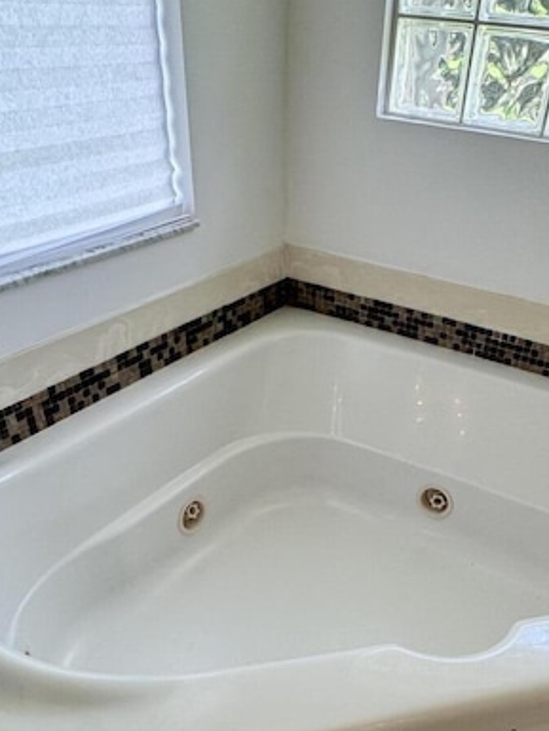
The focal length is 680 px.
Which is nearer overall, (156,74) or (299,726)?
(299,726)

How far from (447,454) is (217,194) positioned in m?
0.84

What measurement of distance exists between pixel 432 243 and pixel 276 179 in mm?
444

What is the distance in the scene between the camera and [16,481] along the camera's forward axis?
1320 millimetres

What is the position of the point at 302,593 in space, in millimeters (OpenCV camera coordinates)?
(69, 550, 1538)

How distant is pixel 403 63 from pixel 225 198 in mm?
493

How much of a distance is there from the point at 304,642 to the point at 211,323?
0.83 meters

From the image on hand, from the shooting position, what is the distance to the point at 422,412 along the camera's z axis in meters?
1.74

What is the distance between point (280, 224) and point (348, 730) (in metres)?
1.40

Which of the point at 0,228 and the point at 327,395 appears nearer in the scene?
the point at 0,228

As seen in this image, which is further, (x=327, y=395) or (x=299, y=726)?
(x=327, y=395)

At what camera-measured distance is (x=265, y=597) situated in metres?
1.53

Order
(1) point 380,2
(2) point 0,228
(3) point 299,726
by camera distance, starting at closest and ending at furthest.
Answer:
(3) point 299,726
(2) point 0,228
(1) point 380,2

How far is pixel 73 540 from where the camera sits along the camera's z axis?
56.8 inches

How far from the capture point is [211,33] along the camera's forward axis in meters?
1.61

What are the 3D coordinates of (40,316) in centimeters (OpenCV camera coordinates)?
(-44, -7, 141)

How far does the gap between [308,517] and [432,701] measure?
3.15ft

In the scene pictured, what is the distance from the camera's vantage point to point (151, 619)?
1464 millimetres

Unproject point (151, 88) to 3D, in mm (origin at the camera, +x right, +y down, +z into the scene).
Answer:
(-238, -529, 1556)

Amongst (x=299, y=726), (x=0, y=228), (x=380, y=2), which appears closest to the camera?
(x=299, y=726)

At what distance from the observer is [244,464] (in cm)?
177

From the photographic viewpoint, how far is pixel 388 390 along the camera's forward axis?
1.79 m

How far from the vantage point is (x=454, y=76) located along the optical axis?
5.26 ft
